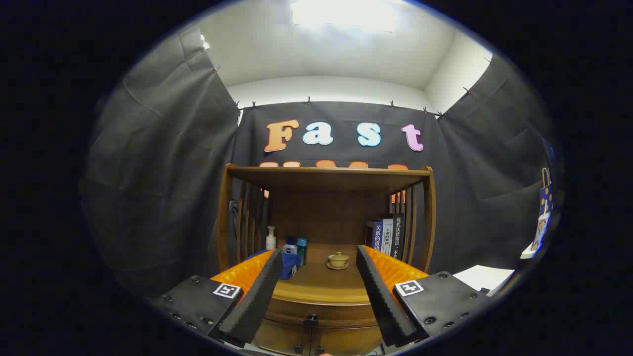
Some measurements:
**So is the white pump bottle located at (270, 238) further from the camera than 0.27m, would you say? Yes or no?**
Yes.

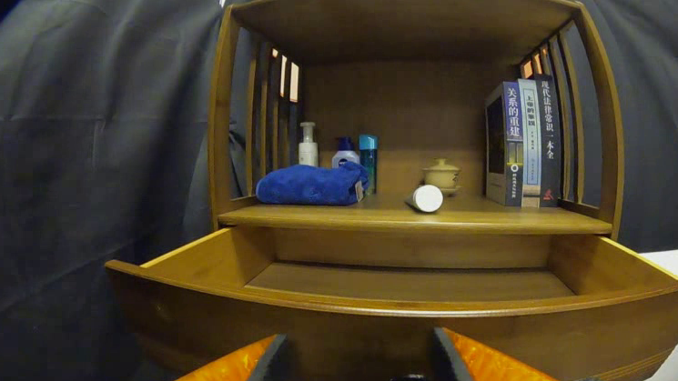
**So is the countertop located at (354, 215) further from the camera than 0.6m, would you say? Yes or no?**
No.

